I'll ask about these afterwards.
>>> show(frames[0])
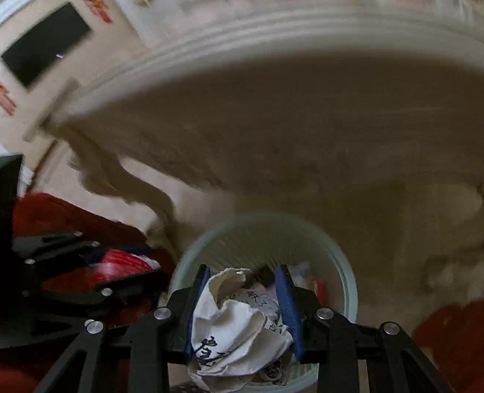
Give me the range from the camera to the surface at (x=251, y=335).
2.6 inches.
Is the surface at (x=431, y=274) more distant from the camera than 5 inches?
Yes.
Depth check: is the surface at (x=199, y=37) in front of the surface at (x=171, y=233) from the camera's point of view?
Yes.
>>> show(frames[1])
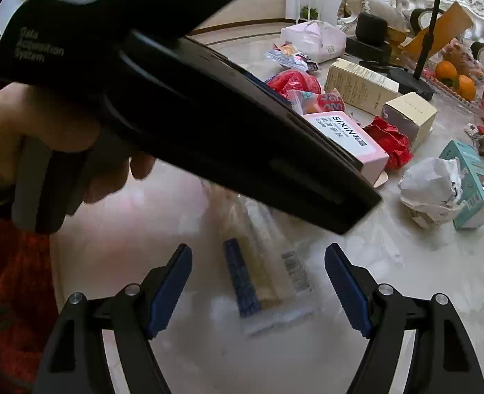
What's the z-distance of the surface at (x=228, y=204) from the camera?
5.7 inches.
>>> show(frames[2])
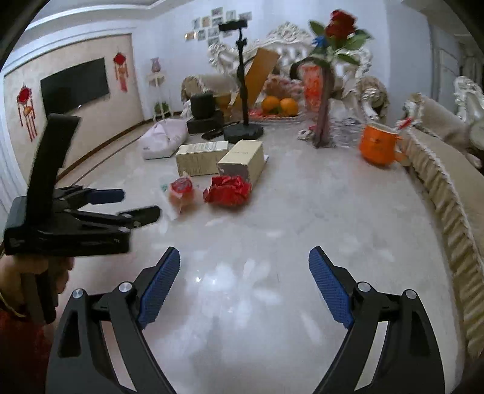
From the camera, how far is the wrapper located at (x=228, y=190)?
9.6 inches.
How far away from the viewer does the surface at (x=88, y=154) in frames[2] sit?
85.3 inches.
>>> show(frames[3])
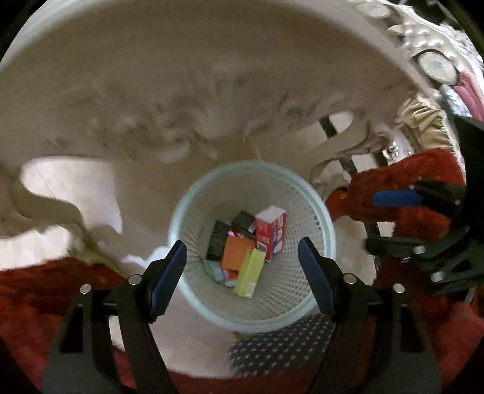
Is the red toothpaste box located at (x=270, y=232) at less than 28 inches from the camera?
Yes.
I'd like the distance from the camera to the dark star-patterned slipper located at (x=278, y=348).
8.6 inches.
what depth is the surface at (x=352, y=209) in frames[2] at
9.4 inches.
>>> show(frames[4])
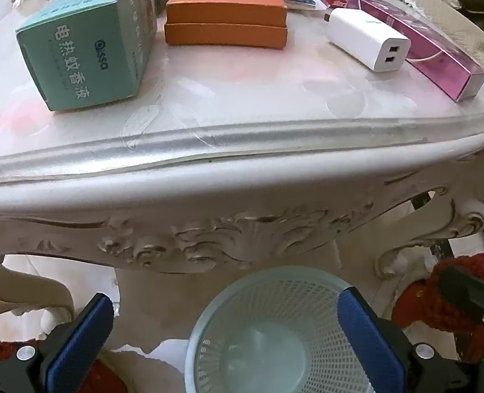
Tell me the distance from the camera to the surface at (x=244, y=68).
5.2 inches.
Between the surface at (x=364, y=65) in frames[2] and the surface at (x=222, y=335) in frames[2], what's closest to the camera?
The surface at (x=222, y=335) in frames[2].
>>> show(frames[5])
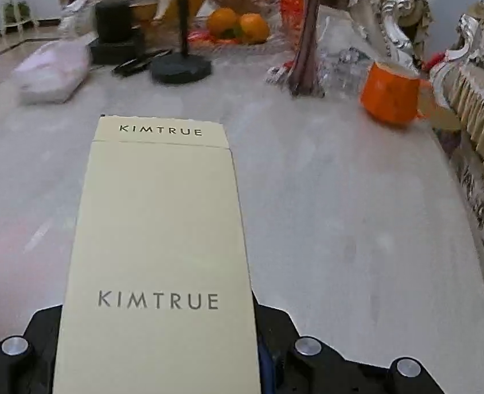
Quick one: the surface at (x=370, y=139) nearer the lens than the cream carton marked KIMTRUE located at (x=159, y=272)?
No.
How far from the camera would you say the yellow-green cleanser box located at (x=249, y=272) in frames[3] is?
13.2 inches.
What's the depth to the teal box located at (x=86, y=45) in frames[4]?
3.3 inches.
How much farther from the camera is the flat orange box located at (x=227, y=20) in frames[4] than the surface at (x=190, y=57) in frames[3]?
1.5 inches.
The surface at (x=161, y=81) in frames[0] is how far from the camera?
4.2 inches.
